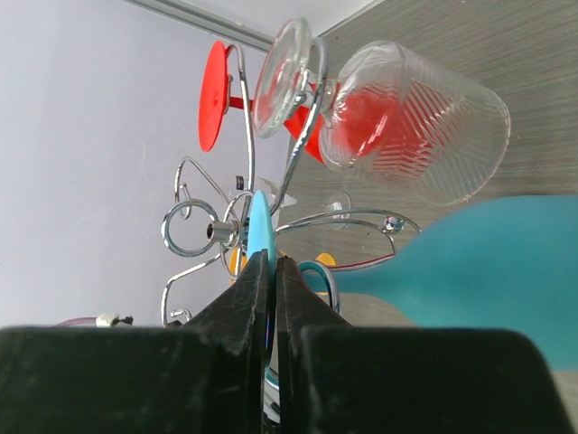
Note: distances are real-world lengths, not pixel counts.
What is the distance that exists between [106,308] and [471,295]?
0.796 meters

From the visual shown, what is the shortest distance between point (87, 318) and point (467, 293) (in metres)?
0.804

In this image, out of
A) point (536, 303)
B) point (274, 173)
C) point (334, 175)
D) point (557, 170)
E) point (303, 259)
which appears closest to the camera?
point (536, 303)

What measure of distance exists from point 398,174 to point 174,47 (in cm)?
76.8

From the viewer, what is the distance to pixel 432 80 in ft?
0.586

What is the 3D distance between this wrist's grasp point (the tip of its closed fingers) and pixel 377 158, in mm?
76

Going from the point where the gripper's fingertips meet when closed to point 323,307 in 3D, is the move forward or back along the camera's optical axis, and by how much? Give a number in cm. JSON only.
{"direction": "back", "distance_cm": 5.7}

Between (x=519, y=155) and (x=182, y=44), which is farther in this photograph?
(x=182, y=44)

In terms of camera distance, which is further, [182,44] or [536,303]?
[182,44]

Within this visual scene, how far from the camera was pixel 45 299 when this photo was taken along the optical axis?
28.66 inches

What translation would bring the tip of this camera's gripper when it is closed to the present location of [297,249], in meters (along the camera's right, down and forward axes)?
(0.023, 0.048, 0.645)

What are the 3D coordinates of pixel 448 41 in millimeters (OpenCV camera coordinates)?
(217, -239, 533)

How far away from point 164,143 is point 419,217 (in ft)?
1.793

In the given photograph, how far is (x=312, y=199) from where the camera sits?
0.771 meters

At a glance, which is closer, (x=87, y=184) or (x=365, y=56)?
(x=365, y=56)

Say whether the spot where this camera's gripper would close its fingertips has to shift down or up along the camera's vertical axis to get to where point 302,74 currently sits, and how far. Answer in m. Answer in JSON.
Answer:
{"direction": "up", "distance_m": 0.076}

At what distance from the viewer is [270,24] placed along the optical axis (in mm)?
850

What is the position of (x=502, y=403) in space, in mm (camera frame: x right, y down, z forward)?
(17, 15, 31)

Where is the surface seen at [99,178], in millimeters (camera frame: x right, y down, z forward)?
(-374, -76, 762)

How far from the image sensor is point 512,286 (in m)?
0.133

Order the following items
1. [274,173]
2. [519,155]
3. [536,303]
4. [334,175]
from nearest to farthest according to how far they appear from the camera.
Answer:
[536,303]
[519,155]
[334,175]
[274,173]

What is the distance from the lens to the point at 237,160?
90.1 centimetres

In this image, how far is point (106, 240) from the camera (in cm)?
77.5

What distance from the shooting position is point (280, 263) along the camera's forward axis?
0.132 m

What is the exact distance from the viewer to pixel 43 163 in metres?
0.714

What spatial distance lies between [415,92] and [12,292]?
795mm

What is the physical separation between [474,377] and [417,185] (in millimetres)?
180
